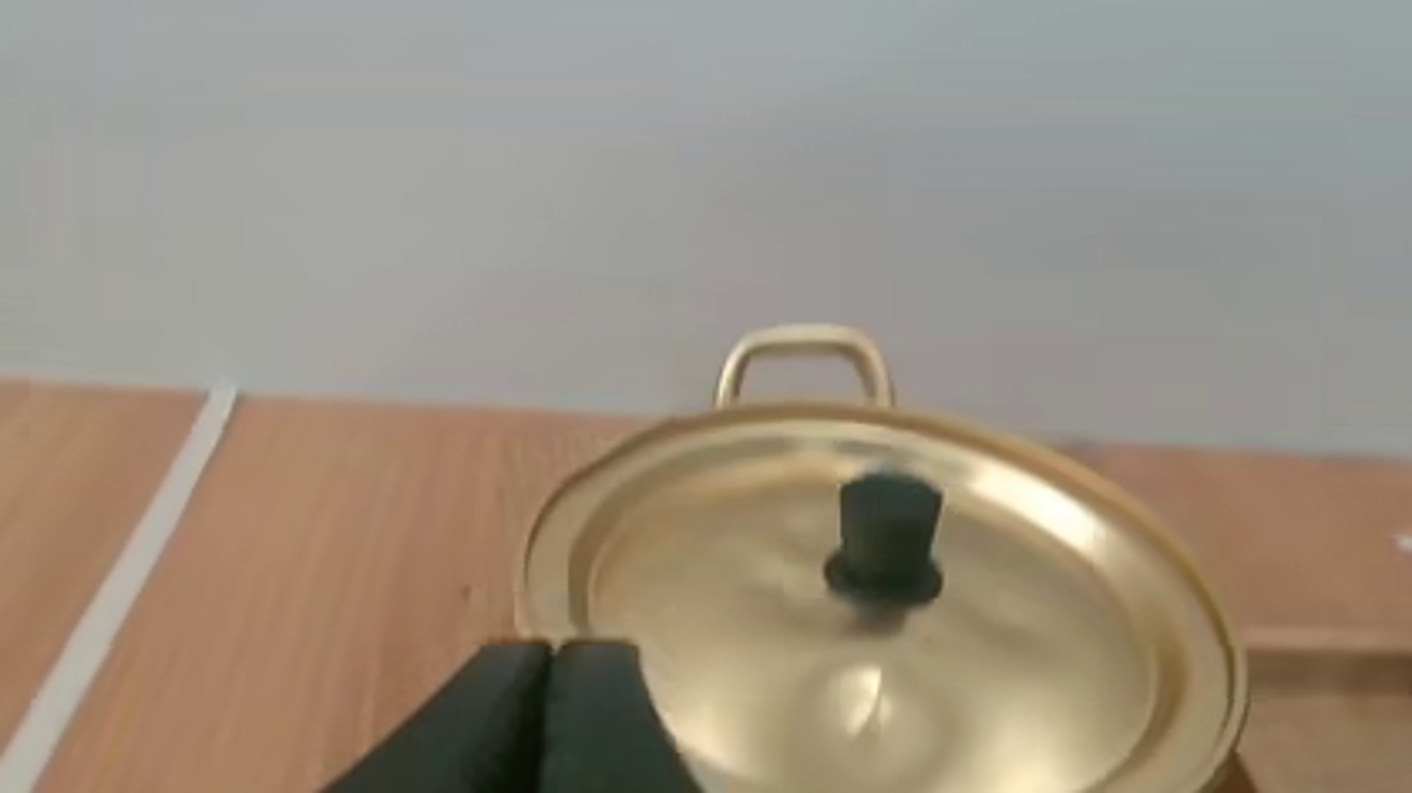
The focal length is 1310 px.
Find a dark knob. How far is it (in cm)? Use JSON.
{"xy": [882, 562], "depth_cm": 29.6}
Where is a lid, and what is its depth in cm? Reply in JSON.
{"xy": [919, 636], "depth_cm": 29.1}
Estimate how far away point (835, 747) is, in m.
0.265
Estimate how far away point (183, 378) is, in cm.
50.5
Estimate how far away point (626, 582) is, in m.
0.310
